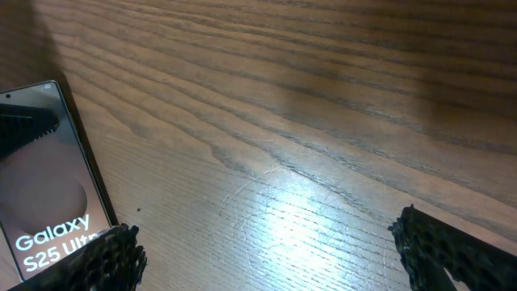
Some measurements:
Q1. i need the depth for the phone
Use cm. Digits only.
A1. 23.2

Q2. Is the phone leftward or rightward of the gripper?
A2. left

